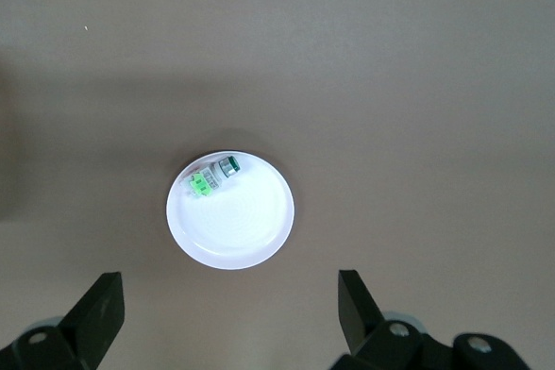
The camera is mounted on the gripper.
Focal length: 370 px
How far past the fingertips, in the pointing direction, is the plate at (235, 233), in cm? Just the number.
37.7
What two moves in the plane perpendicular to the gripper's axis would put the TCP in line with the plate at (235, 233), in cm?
1.5 to the left, 11.8 down
